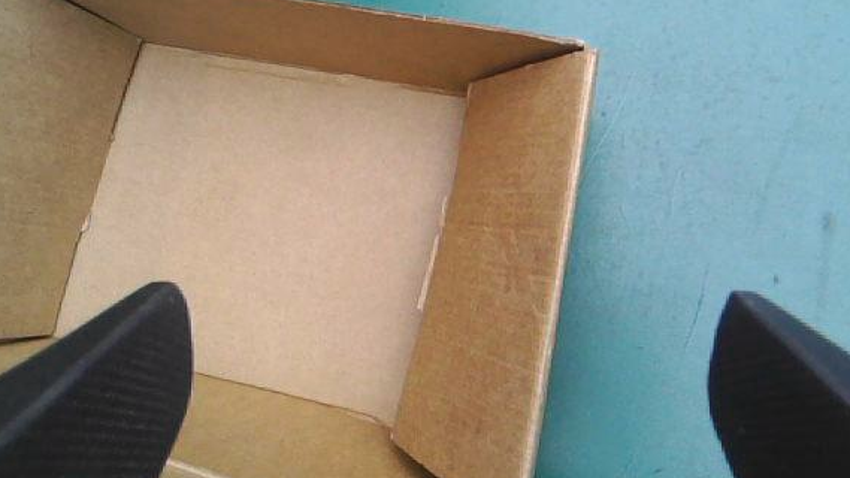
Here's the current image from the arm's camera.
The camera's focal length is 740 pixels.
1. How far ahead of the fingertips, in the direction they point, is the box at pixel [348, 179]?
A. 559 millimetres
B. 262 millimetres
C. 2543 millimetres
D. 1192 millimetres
B
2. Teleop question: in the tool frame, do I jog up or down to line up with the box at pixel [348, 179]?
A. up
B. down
B
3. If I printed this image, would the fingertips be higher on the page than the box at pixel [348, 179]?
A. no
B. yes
A
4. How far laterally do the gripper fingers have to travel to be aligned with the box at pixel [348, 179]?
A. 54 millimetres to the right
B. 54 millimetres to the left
B
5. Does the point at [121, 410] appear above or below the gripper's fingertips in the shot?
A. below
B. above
A
